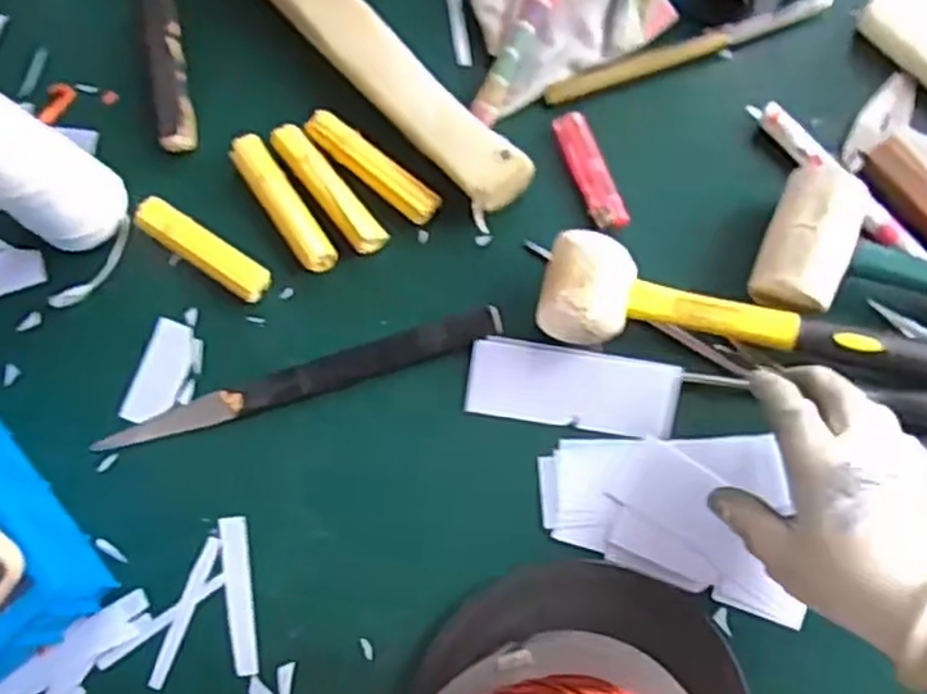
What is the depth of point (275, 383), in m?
0.502
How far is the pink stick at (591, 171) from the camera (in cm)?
52.2
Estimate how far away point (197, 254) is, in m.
0.526
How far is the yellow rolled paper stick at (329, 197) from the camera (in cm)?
53.1
